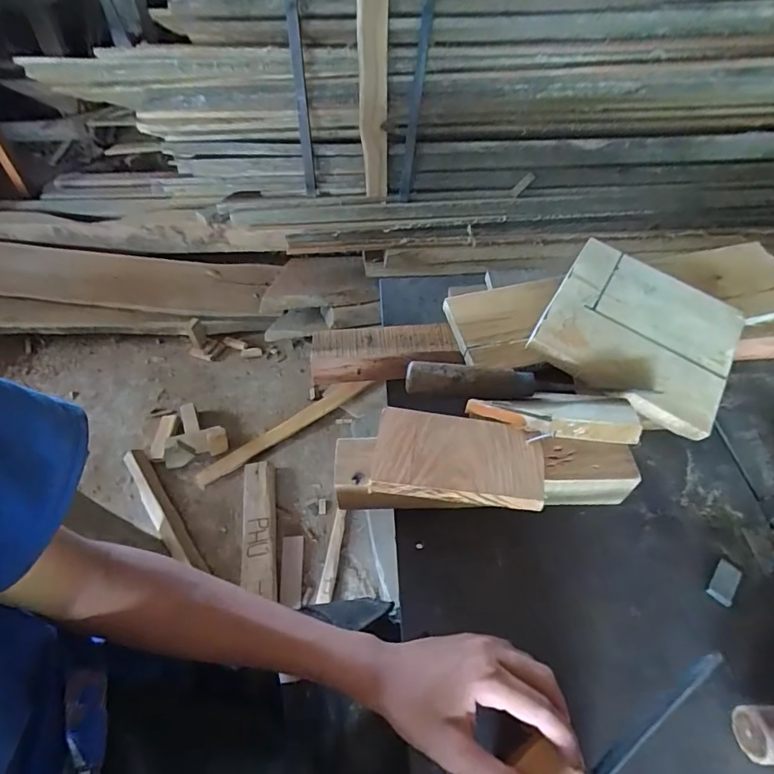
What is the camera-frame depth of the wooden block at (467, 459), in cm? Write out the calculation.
Edges: (374, 450), (544, 474)
Actual size across the view ~ 13.8 cm
Size in the image = sqrt((544 - 374)**2 + (474 - 450)**2) = 172 px
Focal length ~ 480 px
Distance = focal length * actual size / size in the image = 480 * 13.8 / 172 = 38.5 cm
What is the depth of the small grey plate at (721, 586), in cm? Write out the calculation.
Edges: (733, 565), (716, 601)
Actual size across the view ~ 3.2 cm
Size in the image = sqrt((733 - 716)**2 + (601 - 565)**2) = 40 px
Distance = focal length * actual size / size in the image = 480 * 3.2 / 40 = 38.4 cm
